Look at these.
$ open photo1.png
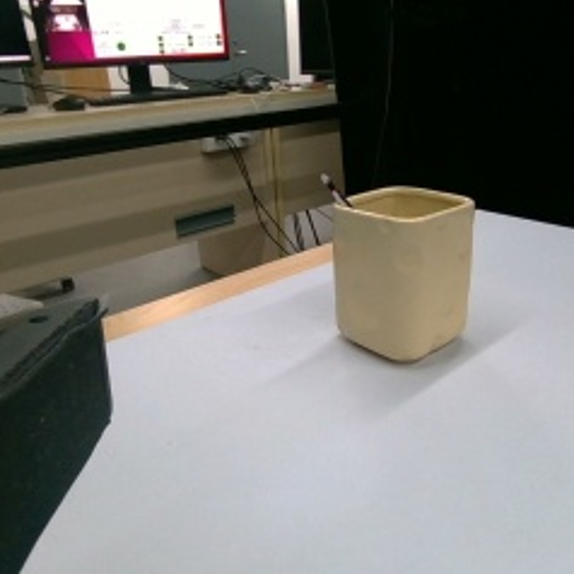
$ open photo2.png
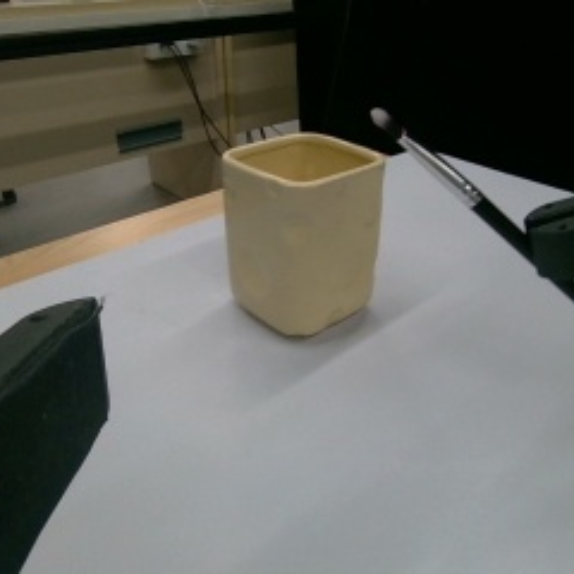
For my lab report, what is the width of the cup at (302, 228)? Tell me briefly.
It's about 9.7 cm across.
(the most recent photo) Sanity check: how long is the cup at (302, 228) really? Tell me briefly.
I make the cup at (302, 228) about 13.9 cm.
